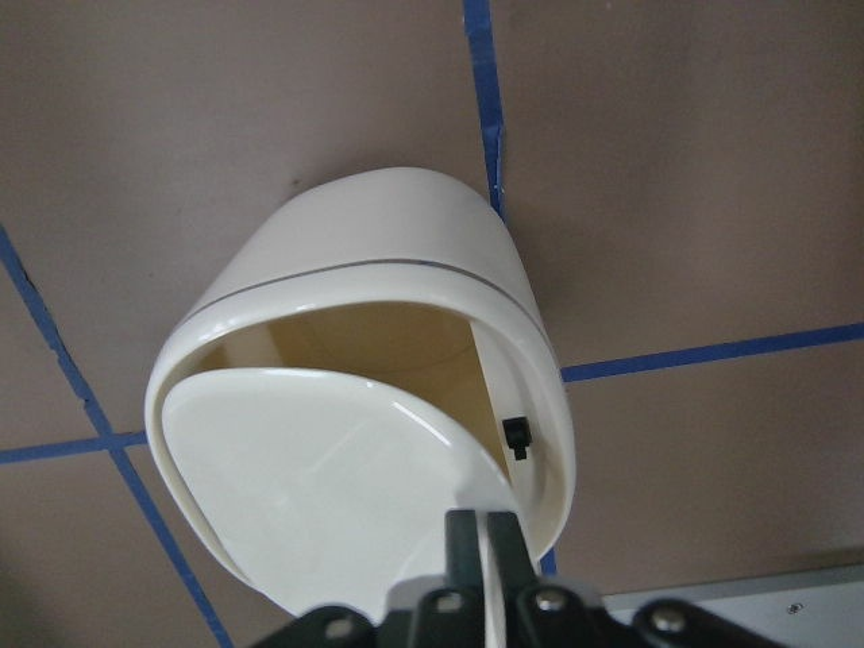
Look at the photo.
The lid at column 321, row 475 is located 0.05 m from the end effector's fingertips.
